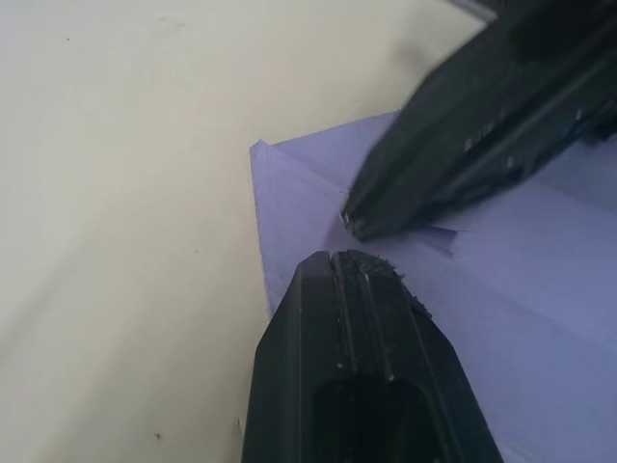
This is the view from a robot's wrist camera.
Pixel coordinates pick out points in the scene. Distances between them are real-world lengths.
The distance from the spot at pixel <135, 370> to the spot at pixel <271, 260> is 4.4 centimetres.
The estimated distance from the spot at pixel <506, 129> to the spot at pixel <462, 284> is 3.9 centimetres.
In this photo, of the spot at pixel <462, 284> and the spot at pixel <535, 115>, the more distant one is the spot at pixel <462, 284>.
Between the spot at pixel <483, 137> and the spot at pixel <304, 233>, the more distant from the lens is the spot at pixel <304, 233>.
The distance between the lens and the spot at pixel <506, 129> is 7.7 centimetres.
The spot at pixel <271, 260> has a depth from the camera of 10.2 centimetres.
